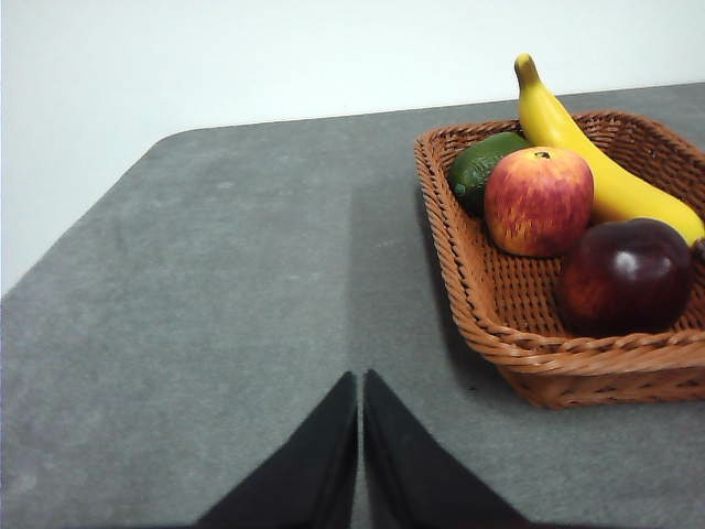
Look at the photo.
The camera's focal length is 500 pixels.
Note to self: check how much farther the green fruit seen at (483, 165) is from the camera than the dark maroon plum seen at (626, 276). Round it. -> ~13 cm.
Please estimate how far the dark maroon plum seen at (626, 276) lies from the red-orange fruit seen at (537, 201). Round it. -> ~9 cm.
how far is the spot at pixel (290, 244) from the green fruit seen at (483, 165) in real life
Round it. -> ~16 cm.
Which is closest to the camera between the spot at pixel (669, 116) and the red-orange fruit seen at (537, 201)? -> The red-orange fruit seen at (537, 201).
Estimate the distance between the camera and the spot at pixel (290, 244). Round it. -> ~41 cm.
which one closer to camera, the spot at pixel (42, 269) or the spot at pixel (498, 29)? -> The spot at pixel (42, 269).
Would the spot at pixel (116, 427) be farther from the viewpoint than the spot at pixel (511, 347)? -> Yes.
